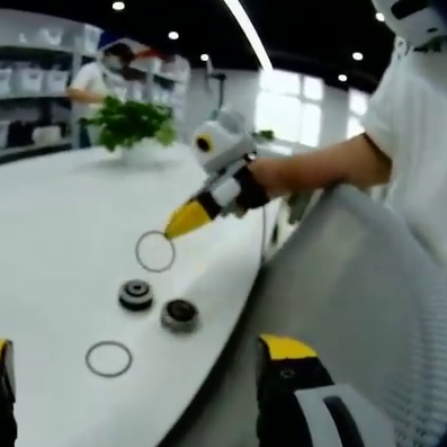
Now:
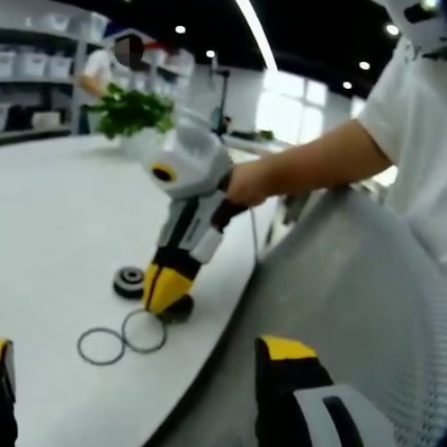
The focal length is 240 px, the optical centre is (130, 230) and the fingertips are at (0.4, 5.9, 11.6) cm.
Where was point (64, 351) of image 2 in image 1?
[73, 365]
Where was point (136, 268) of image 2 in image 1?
[140, 280]
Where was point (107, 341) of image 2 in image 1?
[114, 354]
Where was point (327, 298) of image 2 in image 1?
[329, 300]
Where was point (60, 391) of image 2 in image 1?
[70, 403]
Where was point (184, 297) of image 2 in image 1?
[188, 308]
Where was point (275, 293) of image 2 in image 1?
[279, 296]
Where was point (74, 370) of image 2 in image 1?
[83, 383]
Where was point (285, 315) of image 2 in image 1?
[289, 319]
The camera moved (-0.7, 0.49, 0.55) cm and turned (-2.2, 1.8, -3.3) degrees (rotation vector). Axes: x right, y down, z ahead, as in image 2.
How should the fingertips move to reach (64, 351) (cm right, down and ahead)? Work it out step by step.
Match in image 1: (73, 365)
Lens distortion: too large to triangulate
Depth ≈ 20.1 cm
Right of the camera ≈ -6.2 cm
Down from the camera ≈ 11.6 cm
From the fingertips = (right, down, depth) − fingertips = (-6.2, 11.6, 20.1) − (0.4, 5.9, 11.6) = (-6.6, 5.7, 8.5) cm
Would closing now pinch that exact spot? no
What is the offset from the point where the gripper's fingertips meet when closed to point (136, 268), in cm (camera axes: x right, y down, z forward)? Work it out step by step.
Match in image 1: (140, 280)
Lens distortion: small
Without the rotation = (140, 280) rotated by (2.2, -1.8, 3.3) degrees = (130, 271)
Parallax in x = 130 − 136 = -6 px, too small to triangulate
Depth ≈ 29.3 cm
Right of the camera = (x − centre x) × depth / focal length = (136 − 130) × 29.3 / 240 = 0.7 cm
Down from the camera = (y − centre y) × depth / focal length = (268 − 230) × 29.3 / 240 = 4.6 cm
From the fingertips = (right, down, depth) − fingertips = (0.7, 4.6, 29.3) − (0.4, 5.9, 11.6) = (0.3, -1.3, 17.7) cm
Would closing now pinch that exact spot? no
